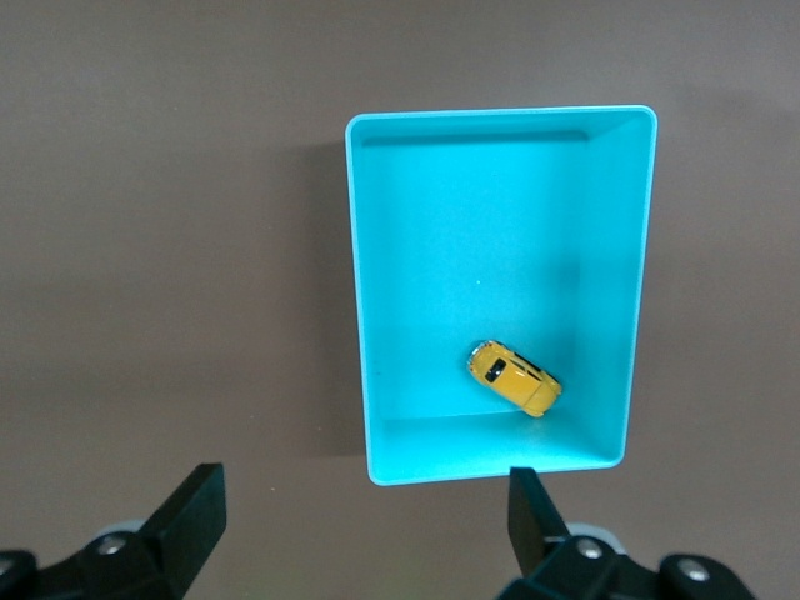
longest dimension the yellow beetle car approx. 10.0 centimeters
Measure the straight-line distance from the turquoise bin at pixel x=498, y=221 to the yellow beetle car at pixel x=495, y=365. approx. 14.5 centimeters
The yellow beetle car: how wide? approx. 4.4 centimeters
